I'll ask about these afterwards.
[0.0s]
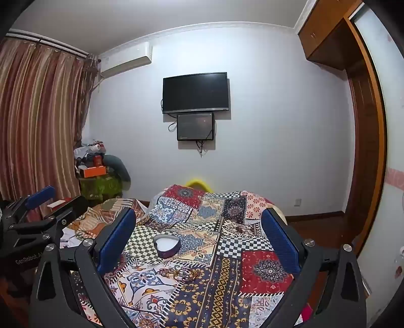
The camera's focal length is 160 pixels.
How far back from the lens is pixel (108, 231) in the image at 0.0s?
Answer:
About 0.08m
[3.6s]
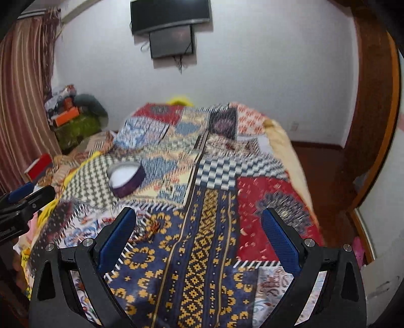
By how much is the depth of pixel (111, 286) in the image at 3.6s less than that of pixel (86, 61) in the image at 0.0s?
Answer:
1.45m
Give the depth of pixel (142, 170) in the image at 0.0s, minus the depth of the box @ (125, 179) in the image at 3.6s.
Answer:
1.55m
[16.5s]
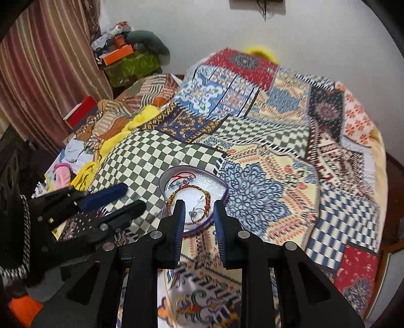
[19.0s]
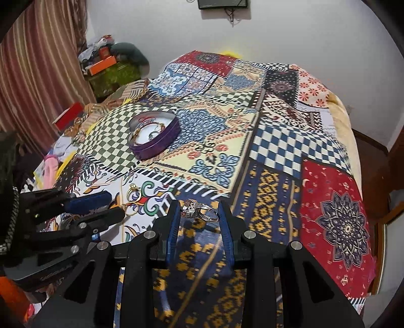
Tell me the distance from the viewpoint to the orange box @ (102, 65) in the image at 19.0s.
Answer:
About 1.06m
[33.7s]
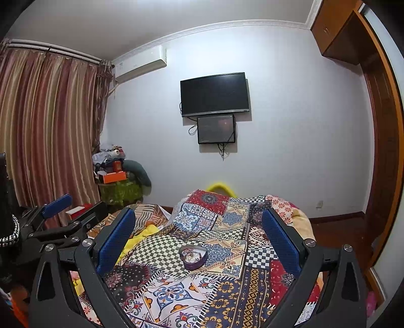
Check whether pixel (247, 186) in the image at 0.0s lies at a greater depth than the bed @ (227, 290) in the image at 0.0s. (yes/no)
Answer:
Yes
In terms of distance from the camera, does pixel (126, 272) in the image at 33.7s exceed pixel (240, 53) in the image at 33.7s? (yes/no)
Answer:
No
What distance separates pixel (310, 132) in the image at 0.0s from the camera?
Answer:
About 1.41m
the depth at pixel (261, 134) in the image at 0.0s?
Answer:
About 1.55m
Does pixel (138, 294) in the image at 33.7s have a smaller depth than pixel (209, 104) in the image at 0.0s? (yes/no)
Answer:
Yes
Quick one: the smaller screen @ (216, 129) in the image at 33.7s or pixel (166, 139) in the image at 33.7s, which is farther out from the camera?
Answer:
Pixel (166, 139) in the image at 33.7s
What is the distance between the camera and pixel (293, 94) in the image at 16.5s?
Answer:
About 0.42m
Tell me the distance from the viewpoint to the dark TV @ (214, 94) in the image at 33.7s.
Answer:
About 1.51m
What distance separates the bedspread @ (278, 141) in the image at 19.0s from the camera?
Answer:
About 0.22m
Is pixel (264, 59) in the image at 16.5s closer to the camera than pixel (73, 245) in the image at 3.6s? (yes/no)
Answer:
No
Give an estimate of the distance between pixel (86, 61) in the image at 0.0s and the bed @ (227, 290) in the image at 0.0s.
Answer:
About 2.97m
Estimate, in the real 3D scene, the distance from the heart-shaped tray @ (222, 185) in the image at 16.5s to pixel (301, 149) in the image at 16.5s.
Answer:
About 0.18m
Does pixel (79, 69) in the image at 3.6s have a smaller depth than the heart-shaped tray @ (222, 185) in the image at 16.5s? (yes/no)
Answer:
No
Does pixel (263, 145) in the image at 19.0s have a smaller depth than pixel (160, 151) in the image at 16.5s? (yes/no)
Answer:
Yes
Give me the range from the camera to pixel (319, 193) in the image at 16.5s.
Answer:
About 0.18m
